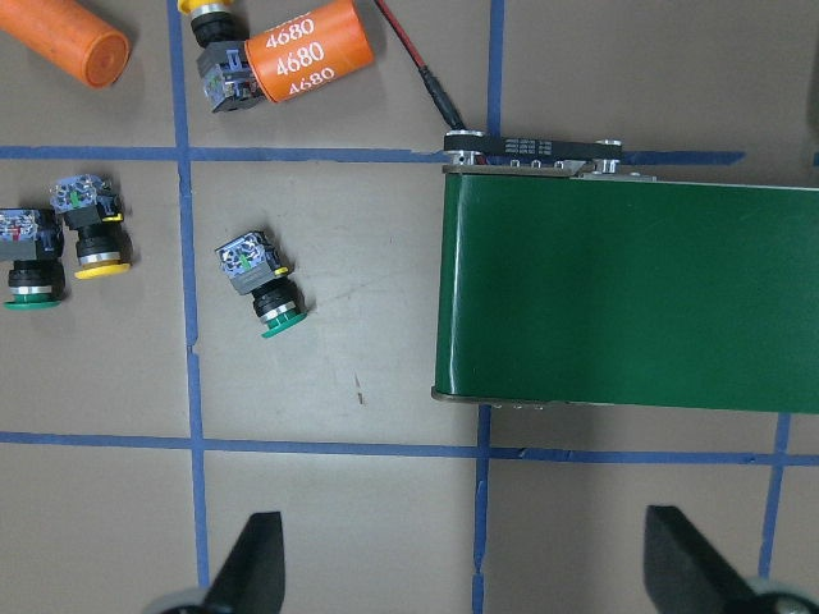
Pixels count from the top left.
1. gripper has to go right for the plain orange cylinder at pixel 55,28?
No
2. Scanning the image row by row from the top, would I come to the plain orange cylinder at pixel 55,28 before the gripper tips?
Yes
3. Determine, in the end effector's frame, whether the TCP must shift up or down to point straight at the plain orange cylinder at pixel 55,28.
Up
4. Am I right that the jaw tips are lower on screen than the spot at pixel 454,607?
No
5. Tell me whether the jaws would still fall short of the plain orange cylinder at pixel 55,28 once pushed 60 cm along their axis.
No
